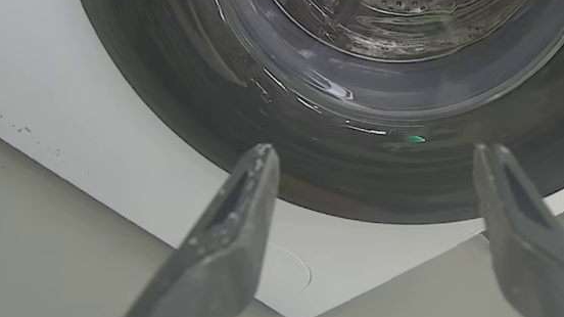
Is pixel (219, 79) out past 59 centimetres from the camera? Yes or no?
No

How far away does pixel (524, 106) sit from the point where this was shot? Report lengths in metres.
It's roughly 0.399 metres from the lens.

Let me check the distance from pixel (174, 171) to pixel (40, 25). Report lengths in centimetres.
It comes to 19.4 centimetres.

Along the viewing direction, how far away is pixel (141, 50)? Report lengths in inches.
About 17.9 inches from the camera.

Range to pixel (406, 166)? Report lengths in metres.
It's roughly 0.459 metres from the lens.

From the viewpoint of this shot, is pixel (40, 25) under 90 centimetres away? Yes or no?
Yes

